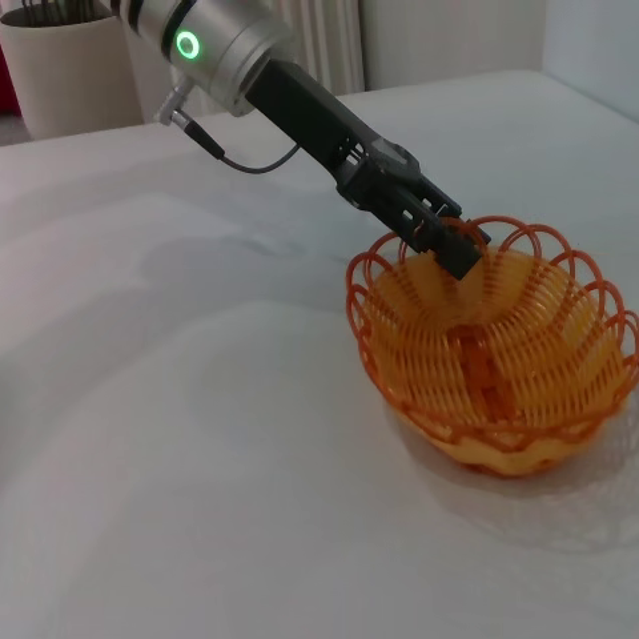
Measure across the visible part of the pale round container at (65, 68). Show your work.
Physical size ≈ 27.5 cm
Edge pixels: (10, 77), (127, 52)
Size in the image = √((127 - 10)² + (77 - 52)²) = 120 px
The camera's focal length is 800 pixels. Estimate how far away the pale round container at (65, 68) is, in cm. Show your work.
Distance from the camera = focal length × physical size / size in the image = 800 × 27.5 / 120 = 183.3 cm
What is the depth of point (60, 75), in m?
1.908
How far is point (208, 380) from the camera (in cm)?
41.0
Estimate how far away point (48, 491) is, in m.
0.347
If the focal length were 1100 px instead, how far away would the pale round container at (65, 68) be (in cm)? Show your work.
Distance from the camera = focal length × physical size / size in the image = 1100 × 27.5 / 120 = 252.1 cm
